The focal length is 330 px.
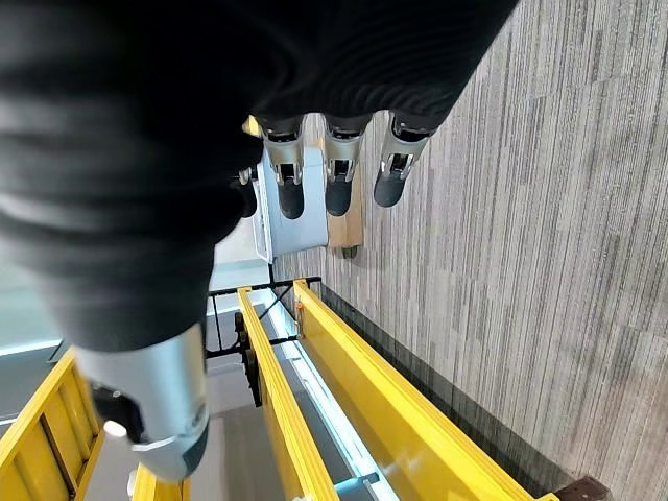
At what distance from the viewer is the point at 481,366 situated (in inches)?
34.11

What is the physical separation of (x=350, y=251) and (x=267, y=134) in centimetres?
134.5

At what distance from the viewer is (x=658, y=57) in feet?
1.533

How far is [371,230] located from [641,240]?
0.830 metres

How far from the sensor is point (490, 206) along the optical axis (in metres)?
0.780

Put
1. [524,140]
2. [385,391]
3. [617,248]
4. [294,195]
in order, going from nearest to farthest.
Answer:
1. [294,195]
2. [617,248]
3. [524,140]
4. [385,391]

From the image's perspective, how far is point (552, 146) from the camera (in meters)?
0.632

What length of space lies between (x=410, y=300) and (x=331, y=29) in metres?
1.107

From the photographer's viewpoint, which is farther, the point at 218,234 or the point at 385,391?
the point at 385,391

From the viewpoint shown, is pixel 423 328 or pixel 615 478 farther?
pixel 423 328

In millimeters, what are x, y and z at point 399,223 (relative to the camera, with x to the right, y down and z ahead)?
(273, -144, 1111)

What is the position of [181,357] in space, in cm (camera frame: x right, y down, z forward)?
(-2.8, 1.8, 6.6)

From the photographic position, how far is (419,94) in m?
0.076

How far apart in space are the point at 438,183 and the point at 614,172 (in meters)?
0.411

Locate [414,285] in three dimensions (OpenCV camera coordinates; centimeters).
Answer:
(31.7, 6.2, 107.9)

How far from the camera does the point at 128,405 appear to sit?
65 millimetres

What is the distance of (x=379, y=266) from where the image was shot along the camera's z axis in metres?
1.266

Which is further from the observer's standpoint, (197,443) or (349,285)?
(349,285)

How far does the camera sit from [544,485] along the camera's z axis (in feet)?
2.421

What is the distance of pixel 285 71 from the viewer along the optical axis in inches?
2.29

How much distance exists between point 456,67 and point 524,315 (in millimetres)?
808

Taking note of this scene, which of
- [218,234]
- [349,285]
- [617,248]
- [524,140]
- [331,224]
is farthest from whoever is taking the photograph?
[349,285]

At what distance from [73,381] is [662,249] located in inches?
61.25
